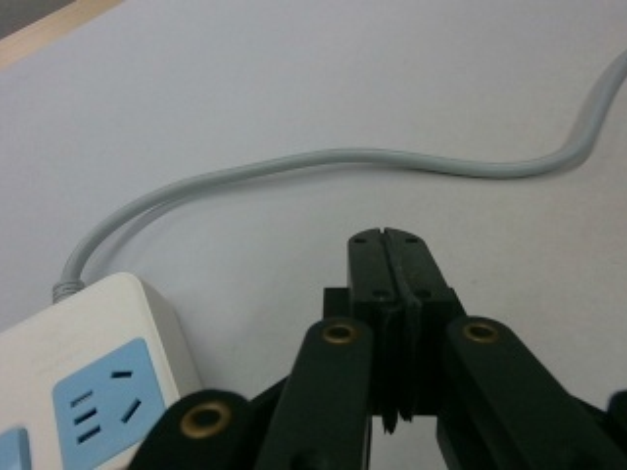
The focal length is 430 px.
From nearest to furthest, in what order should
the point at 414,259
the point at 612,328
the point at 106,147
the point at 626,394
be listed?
1. the point at 626,394
2. the point at 414,259
3. the point at 612,328
4. the point at 106,147

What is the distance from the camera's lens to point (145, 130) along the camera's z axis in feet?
0.872

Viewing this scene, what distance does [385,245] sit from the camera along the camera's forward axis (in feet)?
0.370

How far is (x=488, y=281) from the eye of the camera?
0.571ft

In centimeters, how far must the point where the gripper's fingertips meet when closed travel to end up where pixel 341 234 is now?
8.8

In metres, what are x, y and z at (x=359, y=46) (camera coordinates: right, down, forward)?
(0.030, -0.123, 0.275)

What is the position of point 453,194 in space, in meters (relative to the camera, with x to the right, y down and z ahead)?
(0.068, -0.019, 0.200)

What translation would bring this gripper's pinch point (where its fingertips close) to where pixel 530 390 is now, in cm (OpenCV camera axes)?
(1.1, 1.4, -5.6)

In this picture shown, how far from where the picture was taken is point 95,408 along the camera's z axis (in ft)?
0.482

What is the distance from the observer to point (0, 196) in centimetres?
25.8

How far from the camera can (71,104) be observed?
294mm

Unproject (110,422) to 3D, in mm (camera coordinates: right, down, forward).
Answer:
(-65, 61, 143)

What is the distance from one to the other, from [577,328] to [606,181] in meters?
0.078

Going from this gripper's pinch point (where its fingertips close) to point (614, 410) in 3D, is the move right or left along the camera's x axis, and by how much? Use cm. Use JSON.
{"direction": "right", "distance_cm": 2.2}

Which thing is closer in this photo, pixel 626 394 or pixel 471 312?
pixel 626 394

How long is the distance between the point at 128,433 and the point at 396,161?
15.9 centimetres

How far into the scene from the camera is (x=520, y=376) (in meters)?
0.059

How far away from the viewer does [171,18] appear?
33.1 cm

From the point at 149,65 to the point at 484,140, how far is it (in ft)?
0.754

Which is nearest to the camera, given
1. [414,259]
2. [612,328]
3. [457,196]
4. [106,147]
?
[414,259]

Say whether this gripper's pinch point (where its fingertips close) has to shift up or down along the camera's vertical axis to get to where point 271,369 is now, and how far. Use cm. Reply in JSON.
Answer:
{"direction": "down", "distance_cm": 4.6}

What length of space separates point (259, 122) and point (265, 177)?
0.140 feet

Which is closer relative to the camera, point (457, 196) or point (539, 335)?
point (539, 335)

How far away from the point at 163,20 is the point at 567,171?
0.994 ft

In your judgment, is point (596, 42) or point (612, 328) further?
point (596, 42)

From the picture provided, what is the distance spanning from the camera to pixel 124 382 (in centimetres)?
15.0

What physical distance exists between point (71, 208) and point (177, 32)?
0.158 metres
